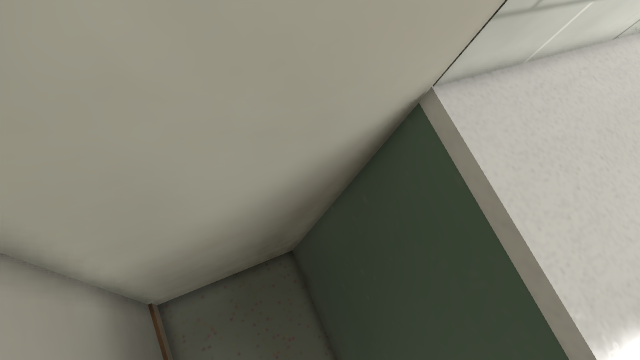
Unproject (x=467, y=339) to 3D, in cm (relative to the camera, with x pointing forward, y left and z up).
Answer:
(48.1, -20.1, -21.7)

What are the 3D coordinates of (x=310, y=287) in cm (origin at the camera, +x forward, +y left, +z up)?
(114.2, 3.1, -34.7)

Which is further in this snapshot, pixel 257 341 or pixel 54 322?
pixel 257 341

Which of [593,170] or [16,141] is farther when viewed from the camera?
[593,170]

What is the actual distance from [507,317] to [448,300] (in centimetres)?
9.8

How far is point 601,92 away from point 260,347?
3.379 ft

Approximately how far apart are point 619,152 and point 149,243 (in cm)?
61.7

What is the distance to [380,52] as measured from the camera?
28.7cm

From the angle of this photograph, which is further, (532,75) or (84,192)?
(532,75)

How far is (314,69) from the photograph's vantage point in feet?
0.89

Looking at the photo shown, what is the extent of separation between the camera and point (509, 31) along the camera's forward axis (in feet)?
1.15

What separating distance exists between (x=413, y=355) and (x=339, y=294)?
0.29m

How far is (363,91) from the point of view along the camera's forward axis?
0.34m

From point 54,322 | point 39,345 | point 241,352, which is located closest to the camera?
point 39,345

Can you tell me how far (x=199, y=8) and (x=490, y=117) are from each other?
34.1 cm

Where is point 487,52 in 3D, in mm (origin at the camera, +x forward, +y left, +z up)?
(374, -177, 135)

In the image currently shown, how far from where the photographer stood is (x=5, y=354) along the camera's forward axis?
0.28 meters

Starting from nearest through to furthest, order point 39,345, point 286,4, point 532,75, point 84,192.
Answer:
point 286,4 < point 84,192 < point 39,345 < point 532,75

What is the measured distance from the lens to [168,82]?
216 mm

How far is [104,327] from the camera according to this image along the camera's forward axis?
54.7cm

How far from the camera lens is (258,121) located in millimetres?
306

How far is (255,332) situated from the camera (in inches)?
42.72

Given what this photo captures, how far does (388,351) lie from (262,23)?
0.71 meters
